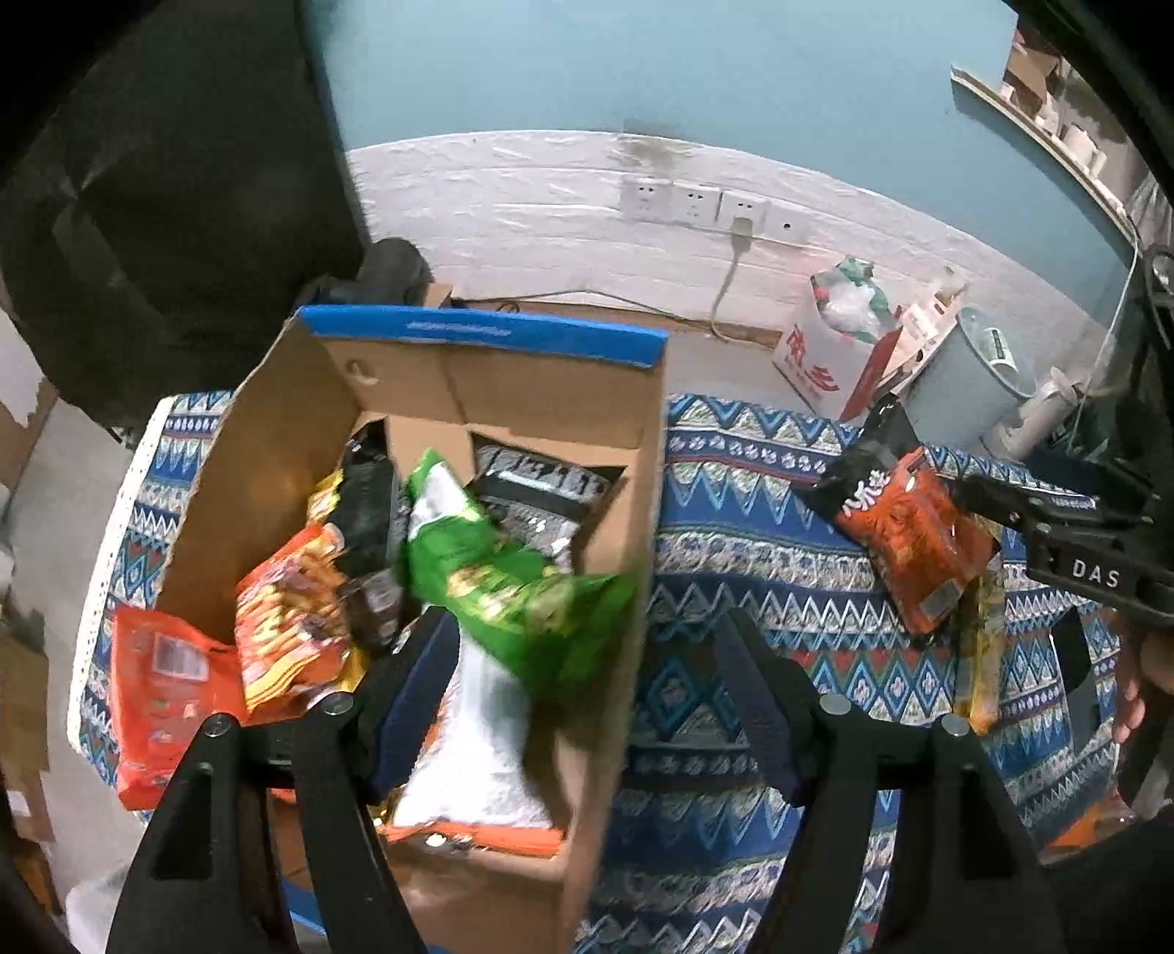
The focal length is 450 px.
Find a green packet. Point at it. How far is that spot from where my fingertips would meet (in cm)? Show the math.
Where the fingertips would meet: at (583, 612), depth ≈ 13.1 cm
Green packet: at (548, 624), depth ≈ 18.1 cm
Ahead = object depth − fingertip depth = 18.1 − 13.1 = 5.0 cm
Right of the fingertips ≈ -1.4 cm
Down from the fingertips ≈ 1.9 cm
Straight-line distance = √(ahead² + right² + down²) = √(5.0² + (-1.4)² + 1.9²) = 5.5 cm
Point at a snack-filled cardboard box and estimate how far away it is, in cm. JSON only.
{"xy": [569, 389], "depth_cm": 25.6}
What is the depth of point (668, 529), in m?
0.276
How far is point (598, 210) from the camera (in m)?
0.679
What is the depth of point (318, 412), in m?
0.266
